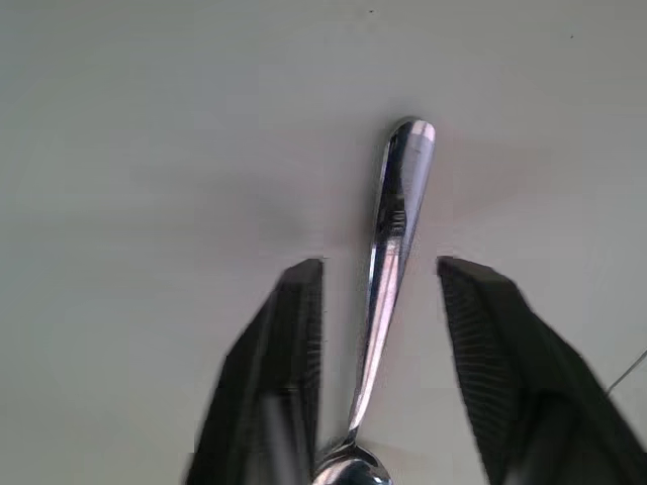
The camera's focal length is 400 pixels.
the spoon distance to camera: 11.3 cm
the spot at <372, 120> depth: 10.0 cm
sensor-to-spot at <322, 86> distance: 9.5 cm
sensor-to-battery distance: not in frame
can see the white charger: false
